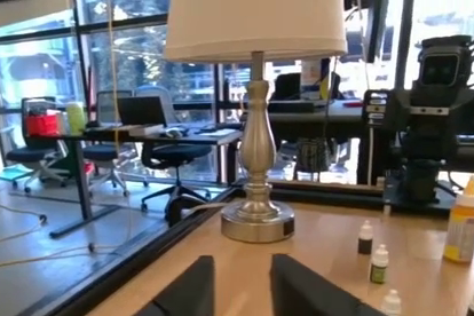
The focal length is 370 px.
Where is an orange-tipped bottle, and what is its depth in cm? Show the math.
Position in the image: (466, 214)
Endpoints: (457, 262), (473, 175)
Span in pixels = sqrt((473 - 457)**2 + (262 - 175)**2) = 88 px
True span ~ 11.9 cm
Depth = focal length * true span / span in pixels = 370 * 11.9 / 88 = 50.0 cm
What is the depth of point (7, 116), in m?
4.730
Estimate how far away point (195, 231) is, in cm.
65.2
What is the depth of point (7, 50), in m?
4.462
